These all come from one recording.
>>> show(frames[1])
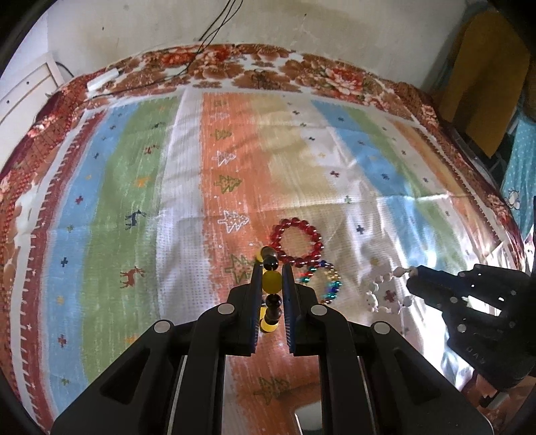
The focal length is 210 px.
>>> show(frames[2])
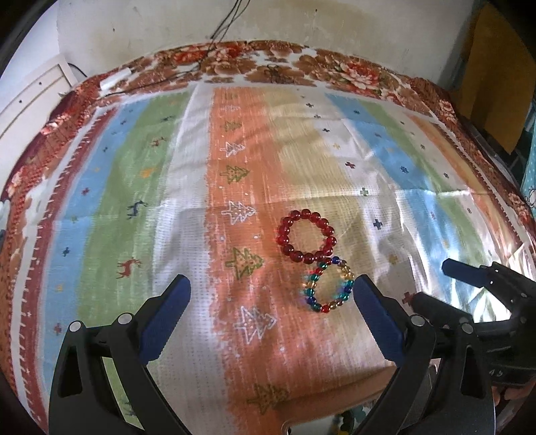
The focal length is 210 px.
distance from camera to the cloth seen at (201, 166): 29.4 cm
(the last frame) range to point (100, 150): 30.0 cm
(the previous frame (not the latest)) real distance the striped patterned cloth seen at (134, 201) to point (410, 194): 52.9 cm
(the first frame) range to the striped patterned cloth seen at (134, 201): 25.7 cm
